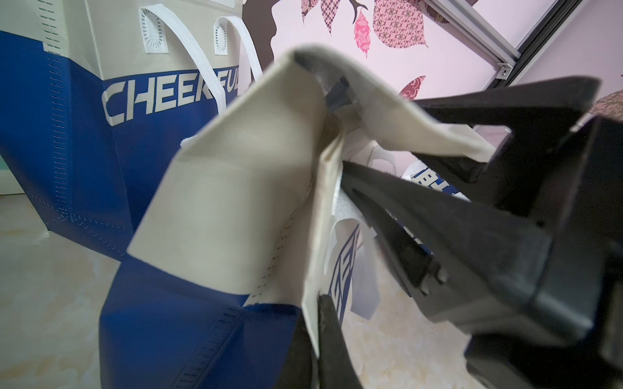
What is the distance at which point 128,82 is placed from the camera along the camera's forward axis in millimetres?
158

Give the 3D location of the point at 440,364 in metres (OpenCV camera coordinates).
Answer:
(0.190, 0.249, 0.326)

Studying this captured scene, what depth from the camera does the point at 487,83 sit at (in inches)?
24.89

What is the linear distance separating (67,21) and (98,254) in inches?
8.52

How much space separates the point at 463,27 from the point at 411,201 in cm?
63.0

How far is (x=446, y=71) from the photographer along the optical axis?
57.3 cm

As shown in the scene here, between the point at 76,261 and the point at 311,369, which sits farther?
the point at 76,261

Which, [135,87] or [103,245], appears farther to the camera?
[103,245]

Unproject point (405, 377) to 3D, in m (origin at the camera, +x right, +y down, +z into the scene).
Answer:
(0.122, 0.238, 0.290)

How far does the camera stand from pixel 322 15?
0.42 m

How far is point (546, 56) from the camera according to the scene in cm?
54.3

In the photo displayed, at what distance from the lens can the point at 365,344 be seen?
298 mm

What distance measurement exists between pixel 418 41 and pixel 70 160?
0.62 metres

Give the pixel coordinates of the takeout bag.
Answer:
(235, 188)

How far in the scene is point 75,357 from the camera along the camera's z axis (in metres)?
0.18

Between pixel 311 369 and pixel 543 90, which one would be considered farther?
pixel 543 90

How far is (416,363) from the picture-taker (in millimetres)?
311
